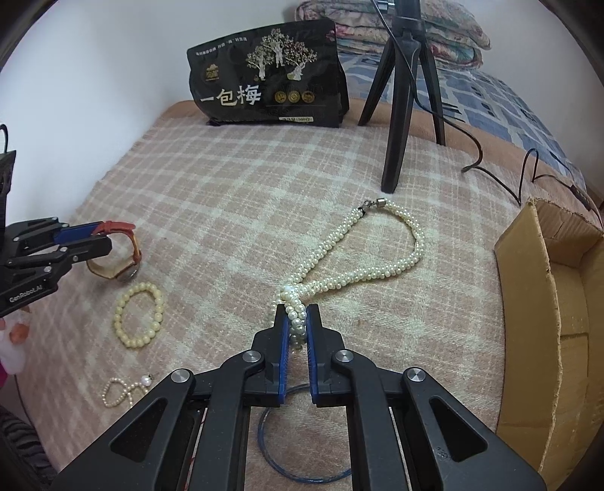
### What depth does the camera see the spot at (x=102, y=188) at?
From the viewpoint of this photo, the spot at (x=102, y=188) is 29.3 cm away.

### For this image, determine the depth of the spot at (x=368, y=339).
In this image, the depth of the spot at (x=368, y=339) is roughly 13.5 cm.

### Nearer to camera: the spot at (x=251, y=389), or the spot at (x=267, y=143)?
Out of the spot at (x=251, y=389) and the spot at (x=267, y=143), closest to the camera is the spot at (x=251, y=389).

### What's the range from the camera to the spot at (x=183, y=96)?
The estimated depth of the spot at (x=183, y=96) from the camera is 42.6 cm.

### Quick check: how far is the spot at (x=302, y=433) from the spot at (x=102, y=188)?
From the spot at (x=302, y=433) to the spot at (x=102, y=188) it is 45.2 cm.

